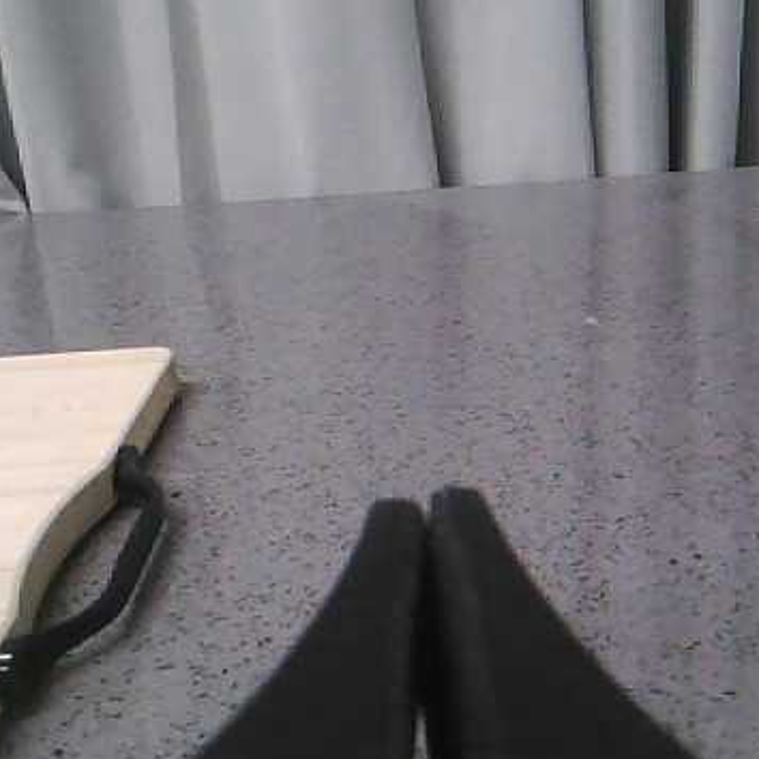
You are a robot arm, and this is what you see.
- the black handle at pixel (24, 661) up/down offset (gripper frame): Down 4 inches.
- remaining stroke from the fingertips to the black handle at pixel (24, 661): 4 inches.
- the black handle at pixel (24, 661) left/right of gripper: Left.
